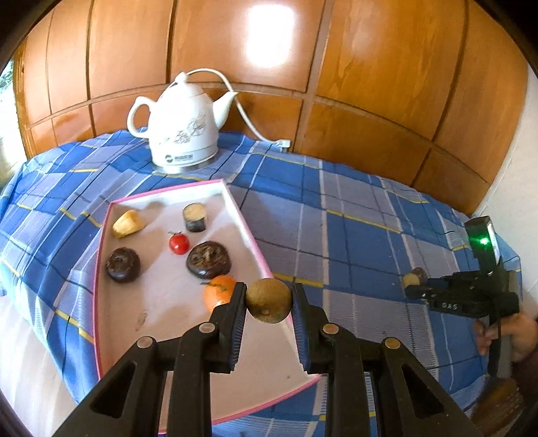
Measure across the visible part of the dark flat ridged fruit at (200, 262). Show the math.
Real span ≈ 4.9 cm
Opposite edges: (186, 267), (228, 253)
Span in pixels = √((228 − 186)² + (267 − 253)²) = 44 px
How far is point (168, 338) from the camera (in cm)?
16.7
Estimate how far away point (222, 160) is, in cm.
42.4
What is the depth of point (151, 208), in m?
0.285
